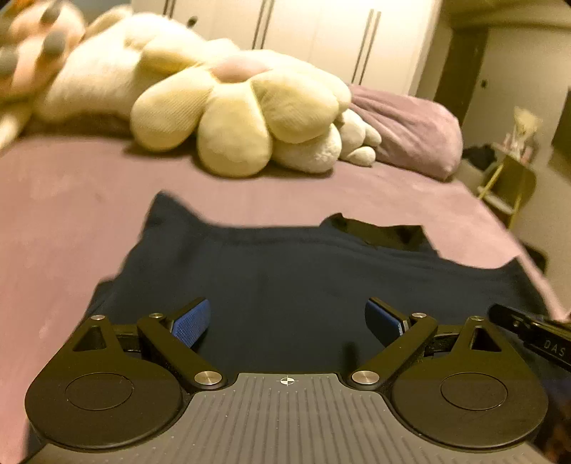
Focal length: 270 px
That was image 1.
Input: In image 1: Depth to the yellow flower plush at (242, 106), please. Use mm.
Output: 452 millimeters, roughly.
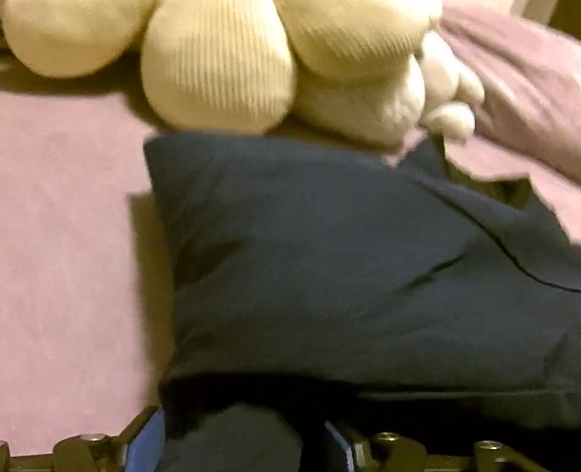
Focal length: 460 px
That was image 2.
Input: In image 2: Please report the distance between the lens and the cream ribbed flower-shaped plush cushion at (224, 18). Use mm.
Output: Estimated at 387 millimeters.
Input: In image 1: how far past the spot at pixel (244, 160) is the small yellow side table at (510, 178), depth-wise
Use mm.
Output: Close to 1136 millimeters.
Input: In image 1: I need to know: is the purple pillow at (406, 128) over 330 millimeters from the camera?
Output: Yes.
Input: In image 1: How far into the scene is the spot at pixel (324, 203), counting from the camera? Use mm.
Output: 468 millimeters from the camera.
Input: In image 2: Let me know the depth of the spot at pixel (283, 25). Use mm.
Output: Somewhere near 409 millimeters.
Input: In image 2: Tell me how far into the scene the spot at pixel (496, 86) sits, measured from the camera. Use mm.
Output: Depth: 666 millimeters.
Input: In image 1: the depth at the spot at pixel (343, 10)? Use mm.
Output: 1404 millimeters or so.
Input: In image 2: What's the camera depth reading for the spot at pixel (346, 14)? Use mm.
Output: 391 millimeters or so.
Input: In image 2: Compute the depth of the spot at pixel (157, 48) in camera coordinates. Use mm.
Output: I'd say 397 millimeters.
